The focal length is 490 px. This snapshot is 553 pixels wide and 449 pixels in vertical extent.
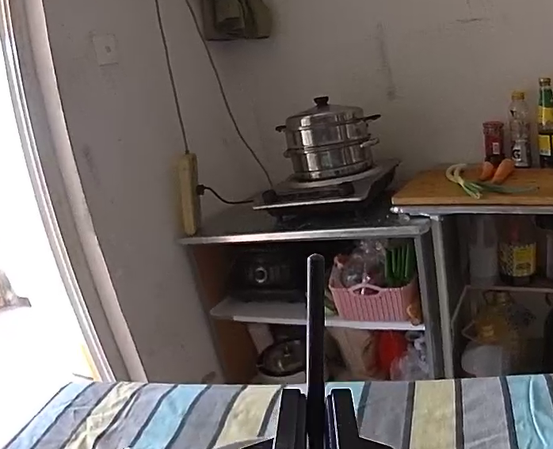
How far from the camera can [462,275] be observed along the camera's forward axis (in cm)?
127.5

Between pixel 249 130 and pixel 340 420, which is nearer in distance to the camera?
pixel 340 420

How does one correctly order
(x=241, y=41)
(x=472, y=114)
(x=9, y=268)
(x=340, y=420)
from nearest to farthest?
(x=340, y=420), (x=472, y=114), (x=241, y=41), (x=9, y=268)

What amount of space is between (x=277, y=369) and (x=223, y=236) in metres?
0.484

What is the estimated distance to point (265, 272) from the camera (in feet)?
4.791

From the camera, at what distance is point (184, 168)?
1381 mm

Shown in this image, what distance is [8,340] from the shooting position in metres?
2.838

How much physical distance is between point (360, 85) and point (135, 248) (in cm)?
85.3

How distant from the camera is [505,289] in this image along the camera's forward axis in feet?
4.228

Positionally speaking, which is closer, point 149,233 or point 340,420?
point 340,420

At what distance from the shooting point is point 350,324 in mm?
1257

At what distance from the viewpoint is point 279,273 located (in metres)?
1.443

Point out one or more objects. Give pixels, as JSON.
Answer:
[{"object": "black chopstick", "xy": [314, 352]}]

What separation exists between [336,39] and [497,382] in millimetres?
1292

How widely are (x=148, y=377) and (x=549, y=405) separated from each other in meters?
1.133

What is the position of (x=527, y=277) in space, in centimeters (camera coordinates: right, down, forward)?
(72.7, 14.1, 128.2)

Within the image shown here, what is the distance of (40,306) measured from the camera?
8.962 ft

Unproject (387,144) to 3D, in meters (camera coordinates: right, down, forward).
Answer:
(0.351, -0.260, 1.522)
